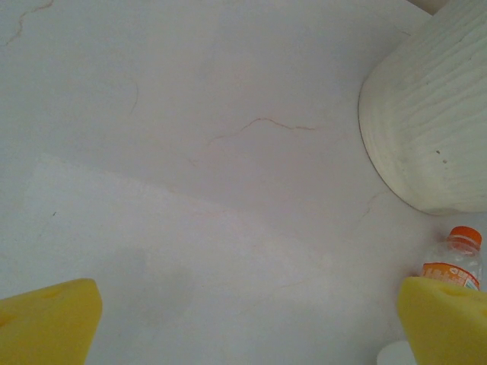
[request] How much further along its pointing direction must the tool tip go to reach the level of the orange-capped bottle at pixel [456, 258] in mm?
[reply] around 174 mm
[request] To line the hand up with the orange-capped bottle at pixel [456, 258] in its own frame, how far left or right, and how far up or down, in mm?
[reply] right: 216 mm / down: 132 mm
